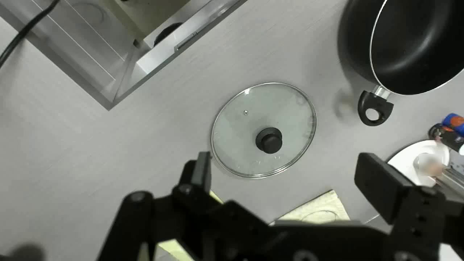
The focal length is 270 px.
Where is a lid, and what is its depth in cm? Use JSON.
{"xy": [265, 122], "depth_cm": 59.7}
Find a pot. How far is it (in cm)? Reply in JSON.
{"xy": [403, 34], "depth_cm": 55.2}
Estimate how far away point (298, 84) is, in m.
0.567
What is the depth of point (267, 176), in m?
0.670
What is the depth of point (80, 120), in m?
0.511
